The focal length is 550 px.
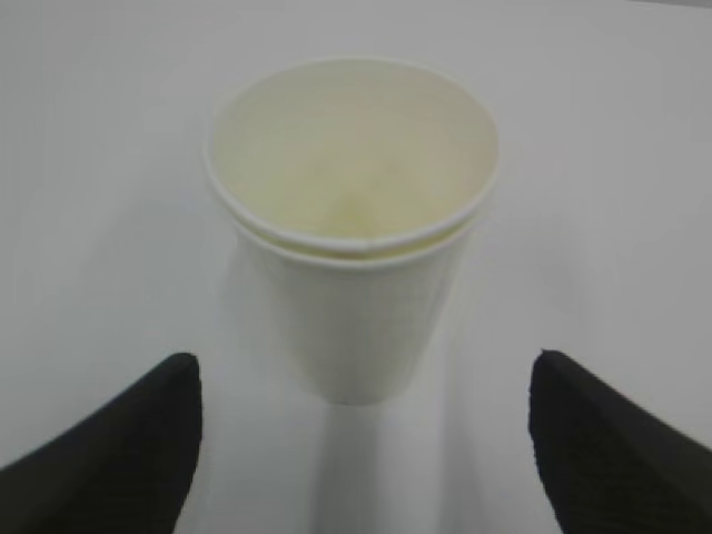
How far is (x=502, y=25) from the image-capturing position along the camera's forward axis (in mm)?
360

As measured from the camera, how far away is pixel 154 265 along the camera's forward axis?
0.21 m

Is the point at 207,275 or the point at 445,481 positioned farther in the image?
the point at 207,275

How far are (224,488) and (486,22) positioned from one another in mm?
323

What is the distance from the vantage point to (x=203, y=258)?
0.712 feet

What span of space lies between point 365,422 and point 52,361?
0.348 ft

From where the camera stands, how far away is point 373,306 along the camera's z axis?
0.13 metres

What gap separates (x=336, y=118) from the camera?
6.36 inches

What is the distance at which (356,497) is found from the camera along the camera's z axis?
157 millimetres

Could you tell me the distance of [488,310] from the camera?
0.666ft

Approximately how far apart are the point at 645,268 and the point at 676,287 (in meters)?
0.01

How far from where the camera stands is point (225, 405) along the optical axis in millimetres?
175

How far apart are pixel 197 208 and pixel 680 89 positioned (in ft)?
0.89

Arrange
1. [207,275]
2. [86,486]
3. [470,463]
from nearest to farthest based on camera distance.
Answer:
[86,486] < [470,463] < [207,275]

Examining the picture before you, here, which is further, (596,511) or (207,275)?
(207,275)

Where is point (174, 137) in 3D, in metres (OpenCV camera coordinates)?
(-0.089, -0.055, 0.270)

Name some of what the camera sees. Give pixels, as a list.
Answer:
- paper cup (354, 234)

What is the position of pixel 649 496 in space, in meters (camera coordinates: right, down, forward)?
(0.039, 0.033, 0.074)
